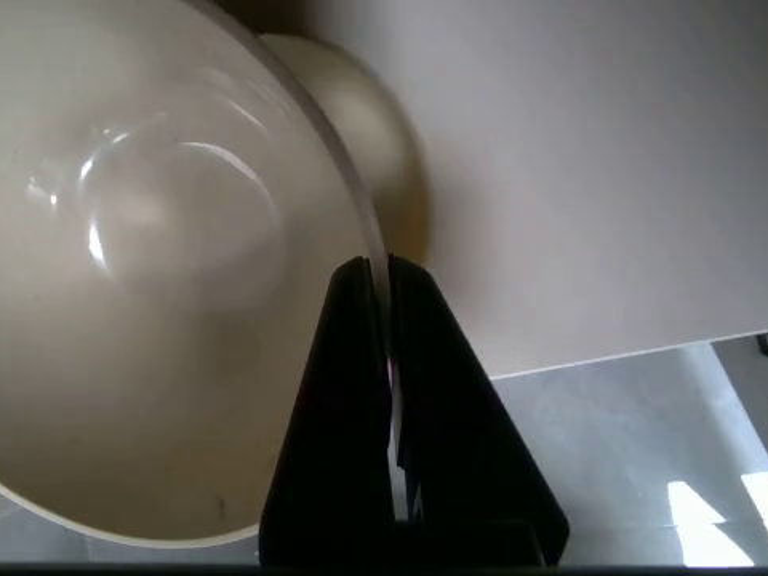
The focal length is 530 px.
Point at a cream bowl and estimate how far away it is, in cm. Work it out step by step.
Position in the image: (351, 104)
Edge pixels: (311, 38), (430, 239)
Span in the image = √((430 - 311)² + (239 - 38)²) = 234 px
Physical span ≈ 9.8 cm
Distance = focal length · physical span / span in the image = 530 · 9.8 / 234 = 22.2 cm
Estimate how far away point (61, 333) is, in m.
0.185
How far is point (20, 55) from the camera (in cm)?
14.3
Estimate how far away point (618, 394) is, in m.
0.548
